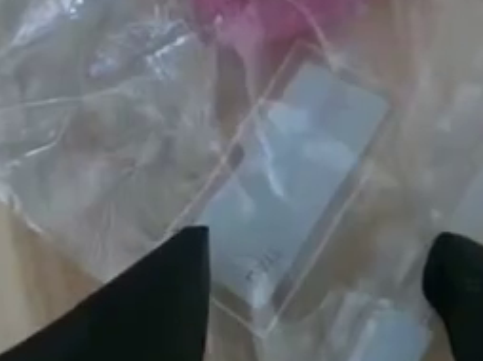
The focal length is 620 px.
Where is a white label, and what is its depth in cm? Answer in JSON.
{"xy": [305, 141], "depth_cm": 11.5}
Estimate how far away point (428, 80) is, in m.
0.11
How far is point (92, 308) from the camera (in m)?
0.07
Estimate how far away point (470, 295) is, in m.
0.09
